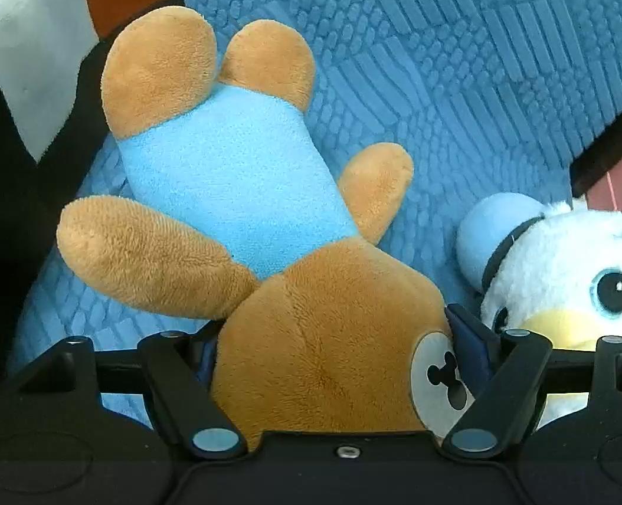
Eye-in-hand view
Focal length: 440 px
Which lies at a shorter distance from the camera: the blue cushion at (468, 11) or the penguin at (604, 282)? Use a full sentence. Between the blue cushion at (468, 11) and the penguin at (604, 282), the one closer to the camera is the penguin.
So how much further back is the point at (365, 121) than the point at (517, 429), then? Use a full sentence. The depth gap between the point at (517, 429) and the farther point at (365, 121) is 24 centimetres.
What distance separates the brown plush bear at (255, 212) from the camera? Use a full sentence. In camera coordinates, the brown plush bear at (255, 212) has a depth of 14 centimetres.
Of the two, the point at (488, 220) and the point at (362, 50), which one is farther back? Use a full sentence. Between the point at (488, 220) and the point at (362, 50), the one lying at greater depth is the point at (362, 50).
